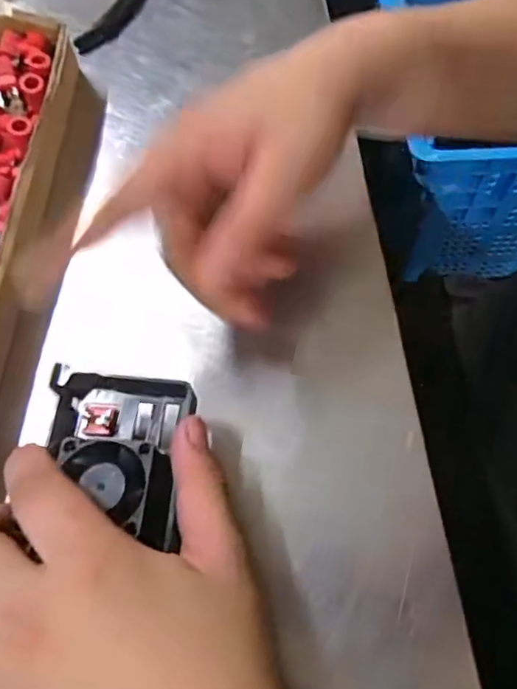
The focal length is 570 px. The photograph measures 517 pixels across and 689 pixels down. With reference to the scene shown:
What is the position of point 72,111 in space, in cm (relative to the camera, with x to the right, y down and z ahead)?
(-11.2, -14.5, 36.8)

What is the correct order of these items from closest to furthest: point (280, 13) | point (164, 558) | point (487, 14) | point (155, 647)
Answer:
point (155, 647)
point (164, 558)
point (487, 14)
point (280, 13)

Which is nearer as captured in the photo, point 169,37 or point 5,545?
point 5,545

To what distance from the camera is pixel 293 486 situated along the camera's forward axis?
11.35 inches

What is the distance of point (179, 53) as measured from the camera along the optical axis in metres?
0.415

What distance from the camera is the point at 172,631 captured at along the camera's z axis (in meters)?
0.200

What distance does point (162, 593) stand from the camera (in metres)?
0.208

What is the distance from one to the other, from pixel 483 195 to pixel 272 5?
35.0cm

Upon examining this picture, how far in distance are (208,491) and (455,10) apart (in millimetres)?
284

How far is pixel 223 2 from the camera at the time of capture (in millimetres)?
440

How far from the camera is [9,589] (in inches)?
8.35

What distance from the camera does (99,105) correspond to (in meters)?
0.390

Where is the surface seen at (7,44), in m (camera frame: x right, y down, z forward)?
(-0.153, -0.187, 0.375)

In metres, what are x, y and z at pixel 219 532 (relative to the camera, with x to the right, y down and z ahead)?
(-0.014, 0.074, 0.230)

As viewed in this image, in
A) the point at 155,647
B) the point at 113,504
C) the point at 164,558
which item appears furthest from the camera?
the point at 113,504

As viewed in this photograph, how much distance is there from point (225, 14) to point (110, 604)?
410 mm

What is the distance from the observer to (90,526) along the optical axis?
222mm

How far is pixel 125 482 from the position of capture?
0.248 metres

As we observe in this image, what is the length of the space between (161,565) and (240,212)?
0.486 ft

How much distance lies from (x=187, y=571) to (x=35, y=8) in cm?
41.9

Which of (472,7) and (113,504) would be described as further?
(472,7)

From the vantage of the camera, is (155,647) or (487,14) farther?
(487,14)
